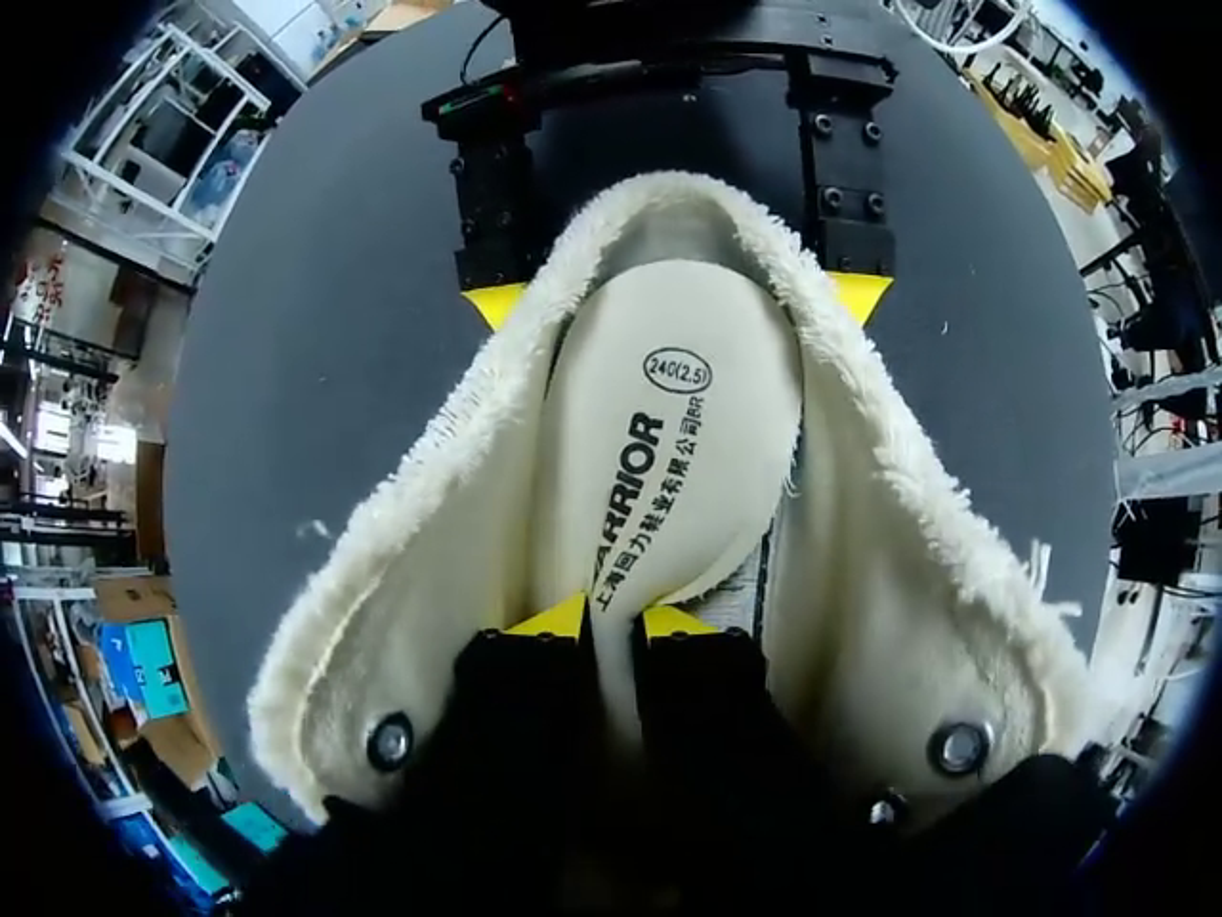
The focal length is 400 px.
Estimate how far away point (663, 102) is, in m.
0.136
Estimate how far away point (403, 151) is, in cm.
16.1
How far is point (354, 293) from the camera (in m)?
0.151
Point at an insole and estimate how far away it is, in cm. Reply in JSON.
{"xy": [673, 409], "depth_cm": 9.5}
